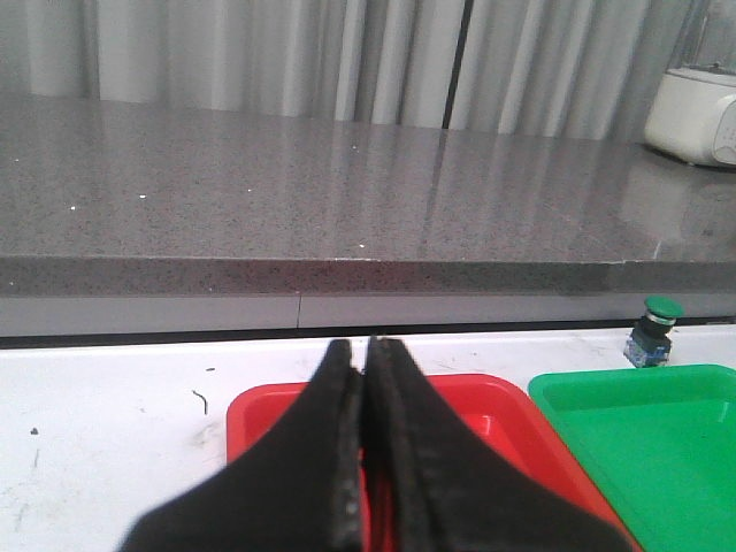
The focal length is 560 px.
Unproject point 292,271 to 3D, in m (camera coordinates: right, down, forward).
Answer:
(-0.076, 0.022, 0.564)

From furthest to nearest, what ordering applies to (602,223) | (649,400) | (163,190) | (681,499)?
(602,223) > (163,190) > (649,400) > (681,499)

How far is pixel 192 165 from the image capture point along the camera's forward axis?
2.595 ft

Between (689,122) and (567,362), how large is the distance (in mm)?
805

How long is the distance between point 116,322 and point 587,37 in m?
1.130

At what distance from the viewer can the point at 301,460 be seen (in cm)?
7.3

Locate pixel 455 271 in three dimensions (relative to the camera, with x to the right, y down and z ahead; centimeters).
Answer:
(9.4, 2.3, 61.0)

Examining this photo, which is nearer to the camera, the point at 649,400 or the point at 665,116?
the point at 649,400

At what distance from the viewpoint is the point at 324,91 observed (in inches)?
46.19

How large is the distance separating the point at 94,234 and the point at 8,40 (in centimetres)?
66.3

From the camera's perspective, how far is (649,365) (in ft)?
2.054

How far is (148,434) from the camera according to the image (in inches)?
17.91

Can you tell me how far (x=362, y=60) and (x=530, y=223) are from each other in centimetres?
58.9

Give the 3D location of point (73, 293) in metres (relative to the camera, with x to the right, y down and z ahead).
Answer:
(-0.272, 0.040, 0.523)

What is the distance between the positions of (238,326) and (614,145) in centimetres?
106.4

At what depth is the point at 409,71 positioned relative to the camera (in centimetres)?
118.8

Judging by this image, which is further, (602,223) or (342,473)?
(602,223)

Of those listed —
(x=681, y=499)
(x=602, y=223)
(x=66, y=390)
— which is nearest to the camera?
(x=681, y=499)

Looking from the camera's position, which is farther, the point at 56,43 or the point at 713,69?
the point at 713,69

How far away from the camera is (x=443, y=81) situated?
118.9cm

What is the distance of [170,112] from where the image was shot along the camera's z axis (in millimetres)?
1058

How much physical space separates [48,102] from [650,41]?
1251 millimetres

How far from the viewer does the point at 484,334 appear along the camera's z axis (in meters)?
0.658
